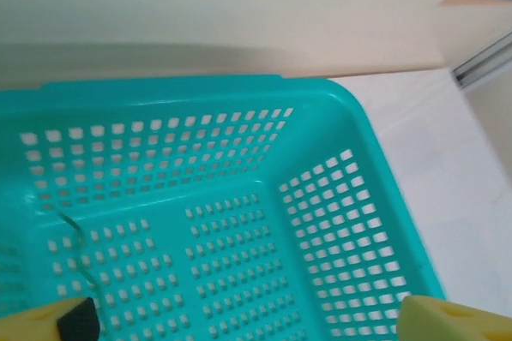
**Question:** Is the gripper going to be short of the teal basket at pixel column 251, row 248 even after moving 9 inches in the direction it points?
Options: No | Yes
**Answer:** No

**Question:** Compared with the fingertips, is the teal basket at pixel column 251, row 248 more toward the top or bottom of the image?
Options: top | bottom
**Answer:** top

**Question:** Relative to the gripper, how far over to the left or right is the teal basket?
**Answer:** Right: 0.2 inches

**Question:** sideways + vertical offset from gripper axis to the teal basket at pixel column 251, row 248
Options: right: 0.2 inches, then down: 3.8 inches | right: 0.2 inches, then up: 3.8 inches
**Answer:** right: 0.2 inches, then down: 3.8 inches

